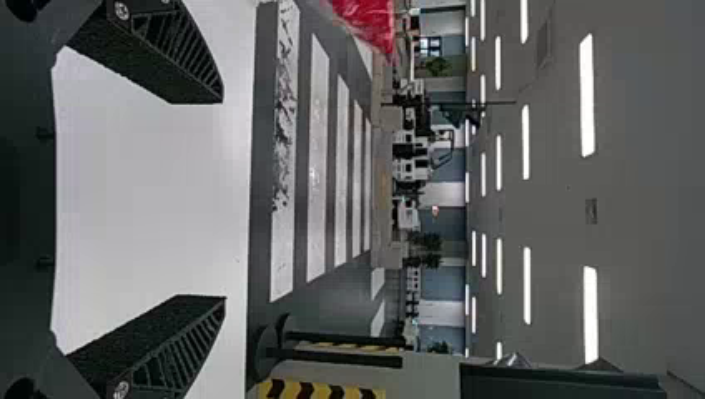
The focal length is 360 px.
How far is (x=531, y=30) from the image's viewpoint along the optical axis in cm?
588.8

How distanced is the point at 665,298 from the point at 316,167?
2.871 meters

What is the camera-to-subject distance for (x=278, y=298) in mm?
2533

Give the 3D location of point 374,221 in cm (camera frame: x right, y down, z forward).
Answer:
(31.2, 44.9, 676.0)

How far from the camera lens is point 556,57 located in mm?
4743

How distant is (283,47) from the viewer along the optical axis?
8.517 ft

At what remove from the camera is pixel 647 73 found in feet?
9.093

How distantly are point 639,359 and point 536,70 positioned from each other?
4.304 meters

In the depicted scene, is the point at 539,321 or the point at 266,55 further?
the point at 539,321

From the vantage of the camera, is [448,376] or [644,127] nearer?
[448,376]

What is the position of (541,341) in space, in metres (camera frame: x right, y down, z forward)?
(2.632, 2.070, 5.158)

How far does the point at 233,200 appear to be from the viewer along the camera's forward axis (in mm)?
544

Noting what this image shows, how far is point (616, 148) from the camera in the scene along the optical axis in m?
3.212

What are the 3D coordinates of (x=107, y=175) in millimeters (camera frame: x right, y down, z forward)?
(-231, -21, 330)

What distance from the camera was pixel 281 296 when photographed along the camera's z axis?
2.600 metres

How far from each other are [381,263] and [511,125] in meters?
3.769

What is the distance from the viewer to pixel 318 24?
338.5 centimetres

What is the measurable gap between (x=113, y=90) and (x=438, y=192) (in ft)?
40.991

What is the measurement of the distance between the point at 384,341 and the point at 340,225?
1900 mm

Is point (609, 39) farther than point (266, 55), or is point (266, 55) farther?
point (609, 39)

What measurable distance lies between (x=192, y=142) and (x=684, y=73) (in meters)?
3.163

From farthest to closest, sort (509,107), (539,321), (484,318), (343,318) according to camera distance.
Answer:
1. (484,318)
2. (509,107)
3. (539,321)
4. (343,318)

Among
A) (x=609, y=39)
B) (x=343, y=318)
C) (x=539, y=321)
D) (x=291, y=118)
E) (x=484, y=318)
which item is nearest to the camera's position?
(x=291, y=118)
